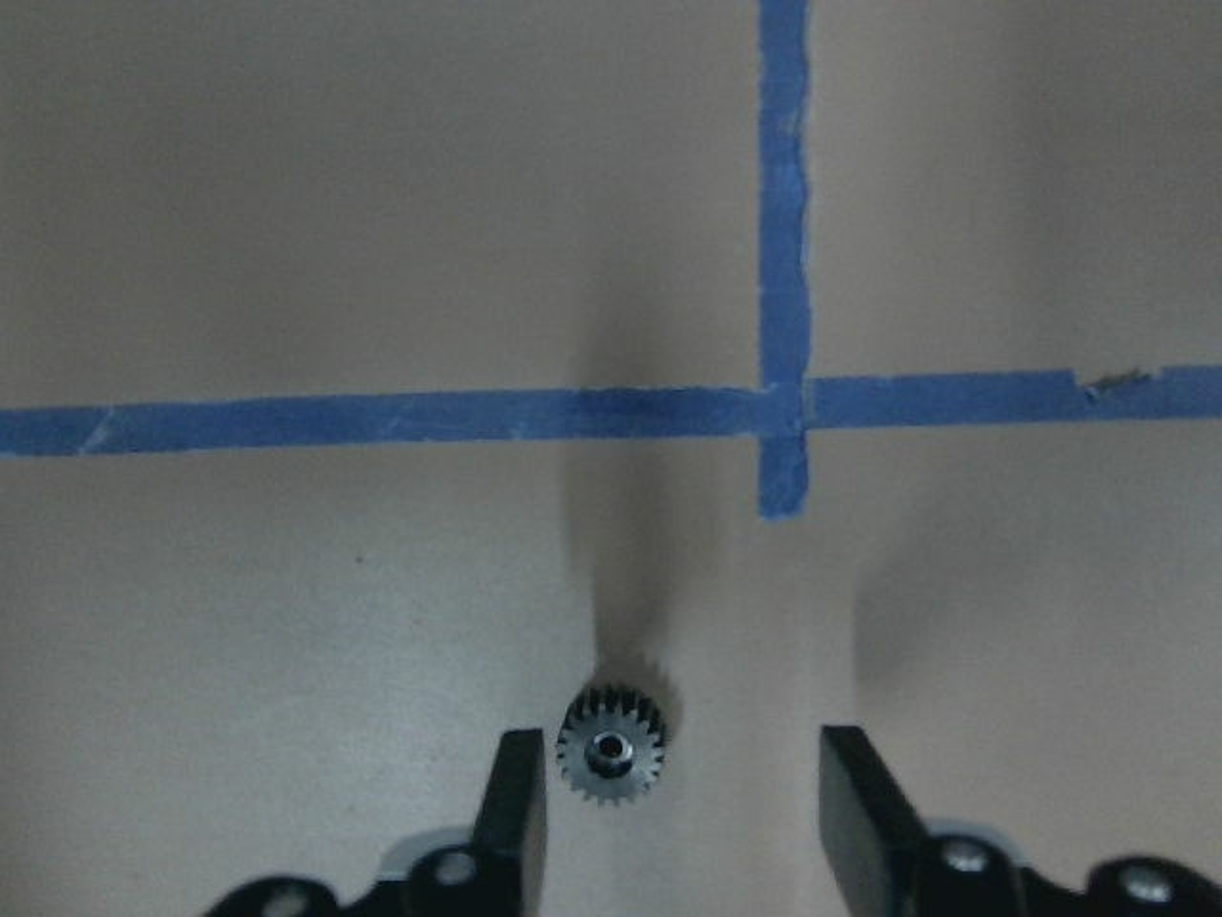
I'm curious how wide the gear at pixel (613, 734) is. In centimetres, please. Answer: 2 cm
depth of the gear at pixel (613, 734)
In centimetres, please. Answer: 18 cm
